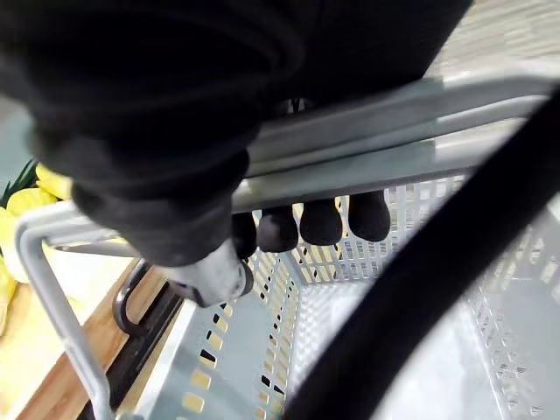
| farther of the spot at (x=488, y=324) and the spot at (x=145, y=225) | The spot at (x=488, y=324) |
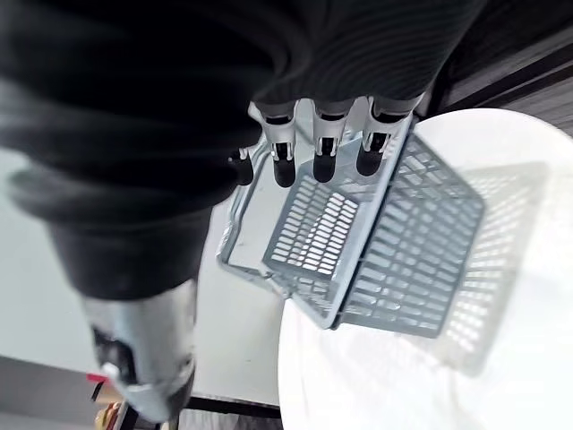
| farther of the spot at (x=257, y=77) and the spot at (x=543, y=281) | The spot at (x=543, y=281) |
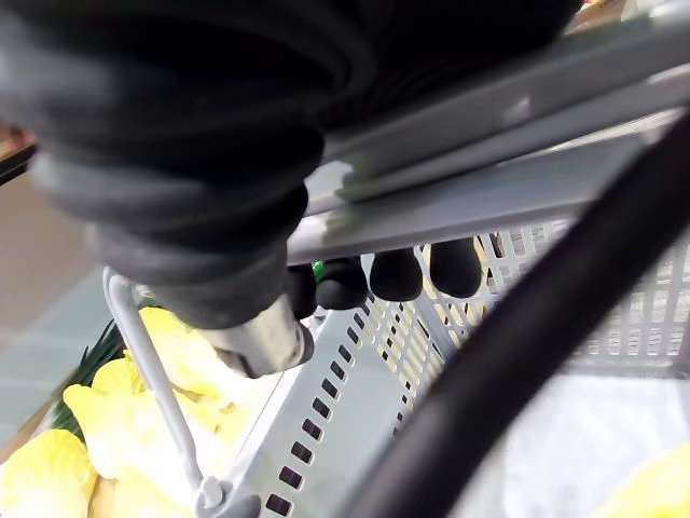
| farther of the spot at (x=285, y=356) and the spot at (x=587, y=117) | The spot at (x=285, y=356) |
